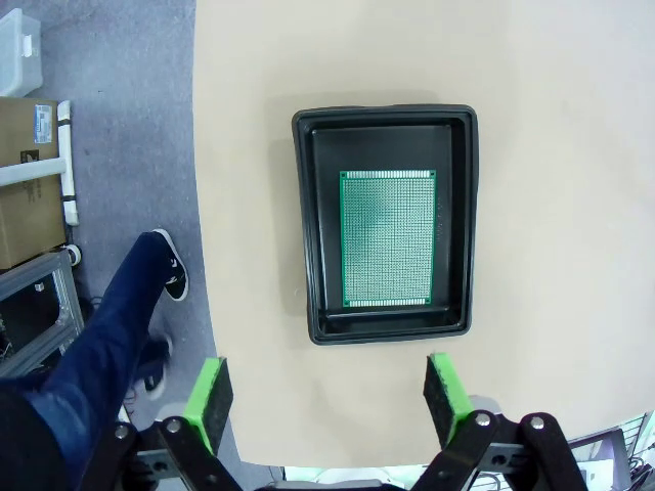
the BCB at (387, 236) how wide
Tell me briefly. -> The breadth of the BCB at (387, 236) is about 3 inches.
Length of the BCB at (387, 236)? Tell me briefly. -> Along its longest axis, the BCB at (387, 236) measures 5 inches.
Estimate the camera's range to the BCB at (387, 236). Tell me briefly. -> From where the picture was taken, the BCB at (387, 236) is about 12 inches away.
